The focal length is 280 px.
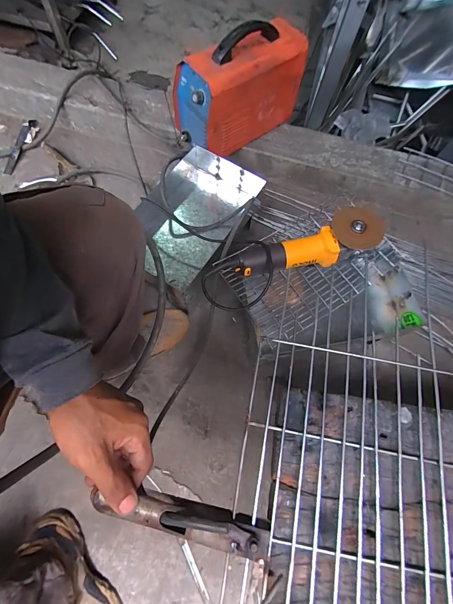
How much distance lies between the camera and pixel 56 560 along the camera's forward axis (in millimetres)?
482

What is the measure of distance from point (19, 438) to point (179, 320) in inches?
17.70

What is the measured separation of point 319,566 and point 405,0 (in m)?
1.682

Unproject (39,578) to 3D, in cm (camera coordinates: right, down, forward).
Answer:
(-28.9, 42.7, 44.0)

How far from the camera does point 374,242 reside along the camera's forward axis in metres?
0.541

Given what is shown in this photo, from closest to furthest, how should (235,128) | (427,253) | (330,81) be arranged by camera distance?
(235,128), (427,253), (330,81)

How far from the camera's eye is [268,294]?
59.1 cm

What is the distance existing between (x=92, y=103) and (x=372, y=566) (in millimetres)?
1159

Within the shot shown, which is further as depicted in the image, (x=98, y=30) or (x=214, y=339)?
(x=98, y=30)

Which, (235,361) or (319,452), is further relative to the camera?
(235,361)

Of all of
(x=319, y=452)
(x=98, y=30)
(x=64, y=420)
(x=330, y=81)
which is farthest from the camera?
(x=98, y=30)

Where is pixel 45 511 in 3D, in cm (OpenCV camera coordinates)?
(-38.1, 44.2, 59.9)

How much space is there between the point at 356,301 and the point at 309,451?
458 mm

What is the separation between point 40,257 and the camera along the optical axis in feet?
0.906

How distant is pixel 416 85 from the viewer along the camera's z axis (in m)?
1.227

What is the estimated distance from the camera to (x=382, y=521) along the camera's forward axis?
0.908 feet

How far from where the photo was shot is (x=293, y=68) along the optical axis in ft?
2.268

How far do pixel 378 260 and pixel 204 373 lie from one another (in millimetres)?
491

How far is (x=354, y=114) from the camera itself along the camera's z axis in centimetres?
103.0

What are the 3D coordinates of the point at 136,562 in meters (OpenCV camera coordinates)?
(-0.181, 0.522, 0.571)

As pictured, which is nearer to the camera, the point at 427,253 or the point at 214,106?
the point at 214,106

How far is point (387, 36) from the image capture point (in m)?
1.191

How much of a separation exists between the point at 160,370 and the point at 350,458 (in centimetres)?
49.7
